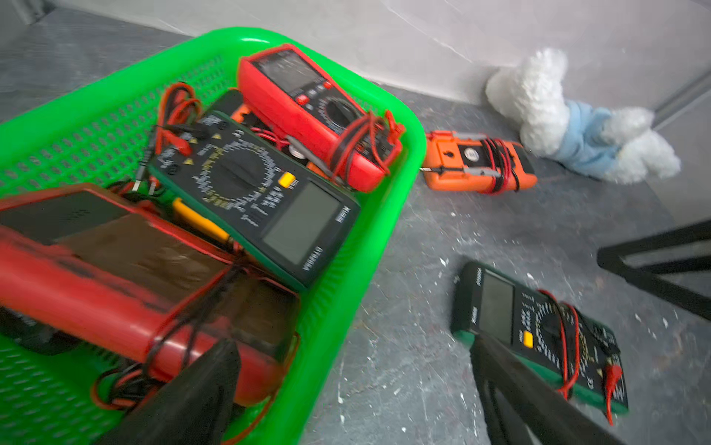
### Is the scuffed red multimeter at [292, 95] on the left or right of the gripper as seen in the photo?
Left

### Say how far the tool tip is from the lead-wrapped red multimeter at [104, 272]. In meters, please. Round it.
Approx. 0.15 m

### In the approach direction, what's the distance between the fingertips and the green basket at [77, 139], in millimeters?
Approx. 137 mm

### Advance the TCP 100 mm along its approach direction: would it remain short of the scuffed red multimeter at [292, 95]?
Yes

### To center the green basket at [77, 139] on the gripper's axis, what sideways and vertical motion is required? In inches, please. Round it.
Left: 9 in, then up: 2 in

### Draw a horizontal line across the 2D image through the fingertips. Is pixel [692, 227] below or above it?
Above

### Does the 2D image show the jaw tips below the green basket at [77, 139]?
Yes

